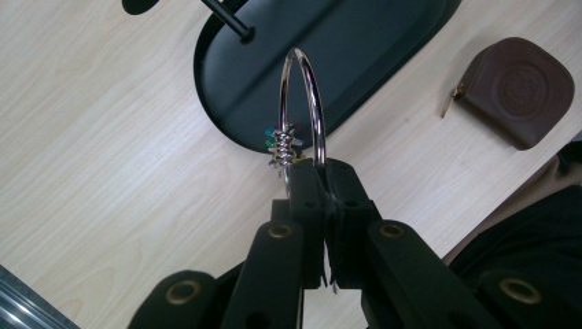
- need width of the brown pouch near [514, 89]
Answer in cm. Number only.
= 10.7
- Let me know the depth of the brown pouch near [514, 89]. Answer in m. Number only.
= 0.297
